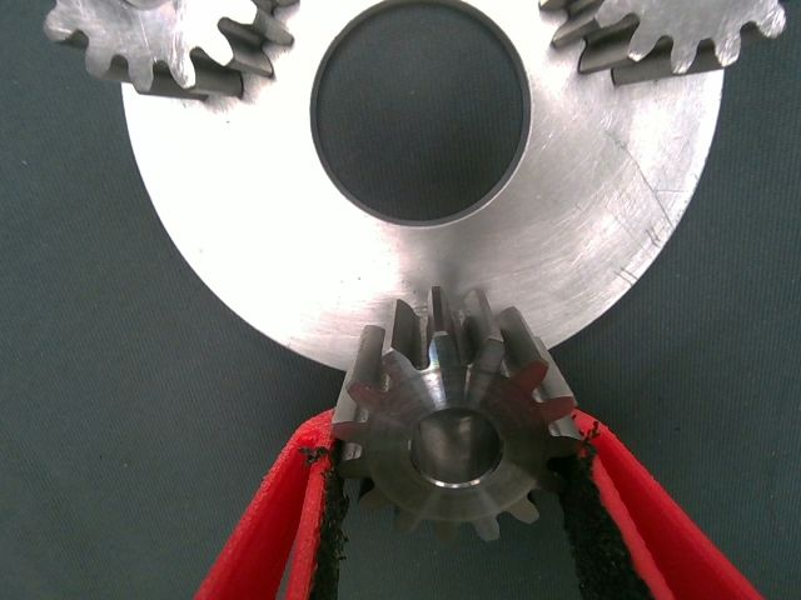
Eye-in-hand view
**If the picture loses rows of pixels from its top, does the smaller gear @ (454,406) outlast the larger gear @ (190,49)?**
Yes

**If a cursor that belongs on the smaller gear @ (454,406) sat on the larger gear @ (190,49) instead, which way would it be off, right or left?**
Left

